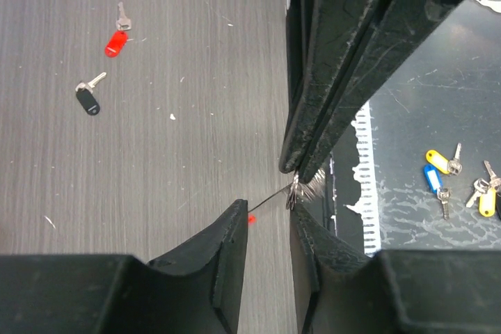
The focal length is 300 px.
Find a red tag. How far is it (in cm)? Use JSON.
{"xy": [119, 38], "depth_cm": 49.1}
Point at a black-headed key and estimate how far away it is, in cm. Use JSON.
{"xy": [84, 97], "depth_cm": 47.4}
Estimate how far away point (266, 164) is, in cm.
47.5
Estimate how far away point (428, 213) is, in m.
0.473
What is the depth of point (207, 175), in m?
0.469
